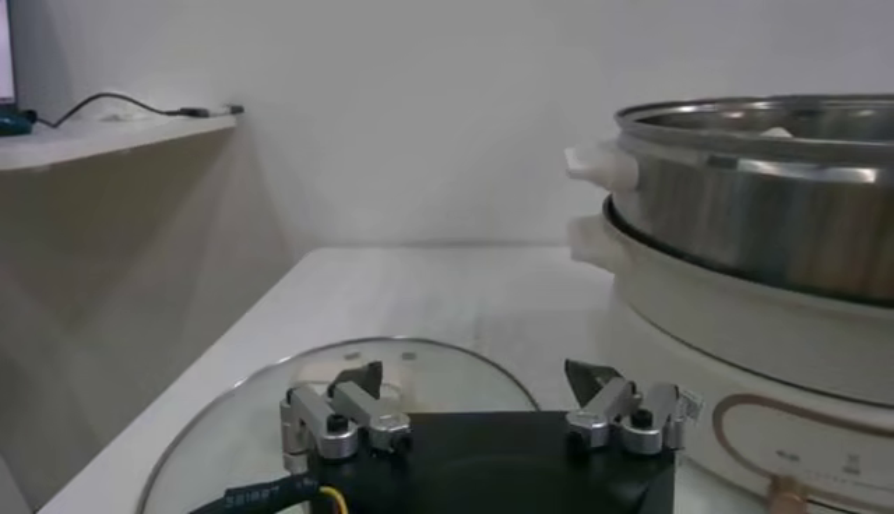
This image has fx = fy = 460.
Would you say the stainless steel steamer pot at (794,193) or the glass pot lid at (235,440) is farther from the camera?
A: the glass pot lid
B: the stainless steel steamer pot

A

